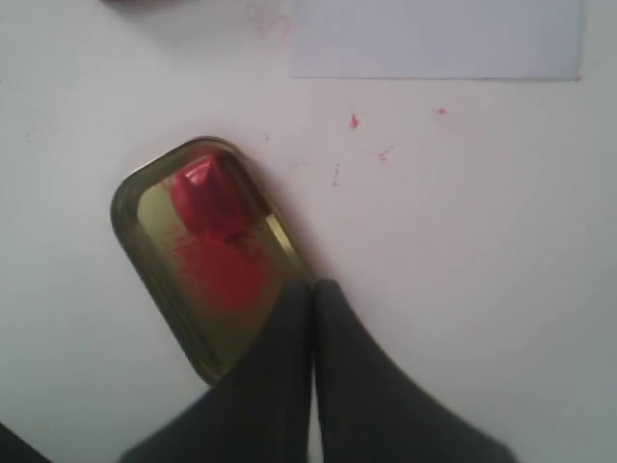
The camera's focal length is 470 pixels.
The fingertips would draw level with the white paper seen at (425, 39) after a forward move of 165 mm.
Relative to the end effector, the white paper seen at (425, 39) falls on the right.
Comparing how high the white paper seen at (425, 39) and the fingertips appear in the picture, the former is higher.
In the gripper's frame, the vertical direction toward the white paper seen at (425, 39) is up.
